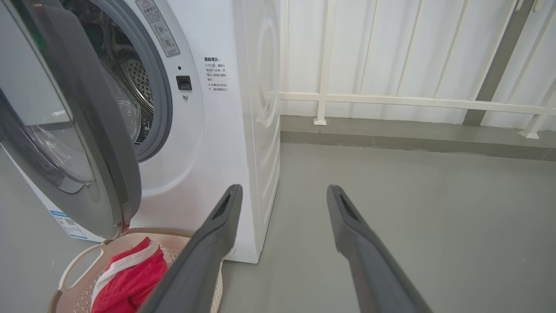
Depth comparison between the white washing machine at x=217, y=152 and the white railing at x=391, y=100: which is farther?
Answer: The white railing
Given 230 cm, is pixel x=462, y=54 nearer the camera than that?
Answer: Yes
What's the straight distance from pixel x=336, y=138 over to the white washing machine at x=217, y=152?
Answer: 0.911 m
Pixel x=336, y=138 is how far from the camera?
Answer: 1.167 m
